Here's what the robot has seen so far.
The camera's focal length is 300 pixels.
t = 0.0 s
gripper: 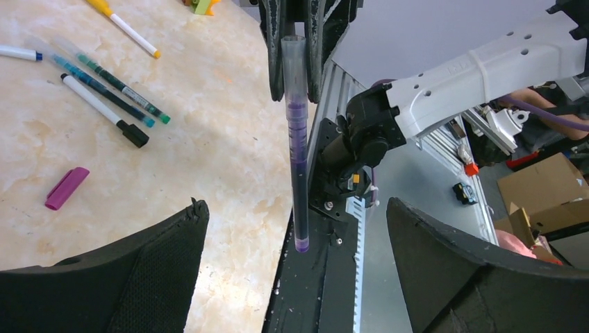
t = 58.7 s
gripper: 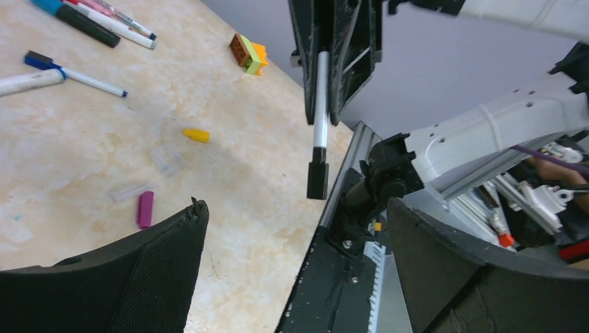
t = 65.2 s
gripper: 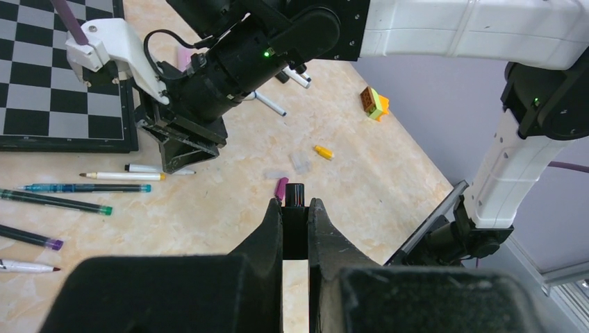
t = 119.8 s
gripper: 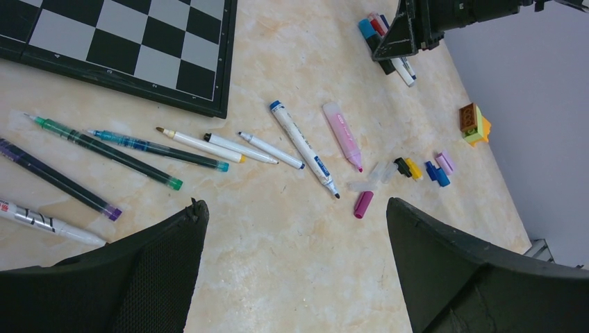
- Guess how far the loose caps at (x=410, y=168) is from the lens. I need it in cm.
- 47.4 cm
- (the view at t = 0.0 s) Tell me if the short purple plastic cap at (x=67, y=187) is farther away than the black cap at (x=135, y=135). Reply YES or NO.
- NO
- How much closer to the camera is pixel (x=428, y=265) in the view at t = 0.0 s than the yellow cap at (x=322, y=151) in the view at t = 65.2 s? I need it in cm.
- 46.1 cm
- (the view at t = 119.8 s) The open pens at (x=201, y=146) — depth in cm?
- 29.2 cm
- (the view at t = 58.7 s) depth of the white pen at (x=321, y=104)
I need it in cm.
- 19.8 cm
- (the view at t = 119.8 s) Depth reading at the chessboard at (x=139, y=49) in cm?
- 27.2 cm
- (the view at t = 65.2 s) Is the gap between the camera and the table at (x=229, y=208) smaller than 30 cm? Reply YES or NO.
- NO
